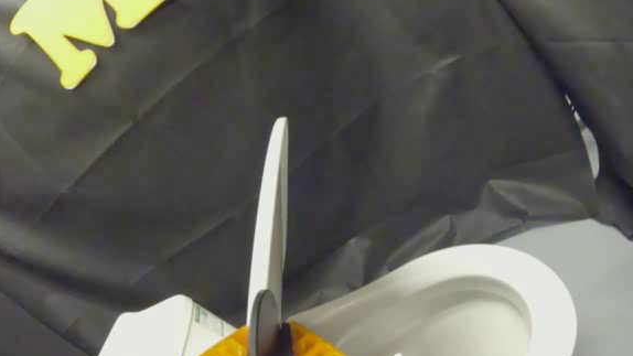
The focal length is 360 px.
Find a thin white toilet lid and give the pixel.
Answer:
(274,208)

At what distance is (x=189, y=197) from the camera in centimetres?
95.7

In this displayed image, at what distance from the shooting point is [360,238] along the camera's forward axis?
113.1 centimetres

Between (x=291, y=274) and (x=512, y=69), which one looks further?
(x=291, y=274)

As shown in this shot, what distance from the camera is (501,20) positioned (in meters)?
0.76

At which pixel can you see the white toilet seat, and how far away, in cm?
(549, 317), 31.9 cm

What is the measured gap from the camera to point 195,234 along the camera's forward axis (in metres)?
1.00

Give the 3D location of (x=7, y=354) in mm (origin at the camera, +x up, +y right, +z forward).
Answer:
(-825, -1225, 828)

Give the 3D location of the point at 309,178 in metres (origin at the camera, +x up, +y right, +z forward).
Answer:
(0.000, -0.020, 1.007)

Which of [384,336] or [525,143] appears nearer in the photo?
[384,336]

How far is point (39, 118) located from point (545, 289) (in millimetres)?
1198

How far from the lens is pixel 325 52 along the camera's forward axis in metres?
0.86

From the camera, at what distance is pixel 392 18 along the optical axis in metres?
0.84

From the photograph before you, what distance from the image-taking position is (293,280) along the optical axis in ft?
3.77

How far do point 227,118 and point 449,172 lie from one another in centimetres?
68.5

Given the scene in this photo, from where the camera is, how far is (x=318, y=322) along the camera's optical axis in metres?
0.54

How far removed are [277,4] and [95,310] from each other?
1.32m

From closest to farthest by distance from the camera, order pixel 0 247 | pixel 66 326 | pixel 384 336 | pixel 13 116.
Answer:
pixel 384 336 < pixel 13 116 < pixel 0 247 < pixel 66 326

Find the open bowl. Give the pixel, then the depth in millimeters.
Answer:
(450, 340), 518 millimeters

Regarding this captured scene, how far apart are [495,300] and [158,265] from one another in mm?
968
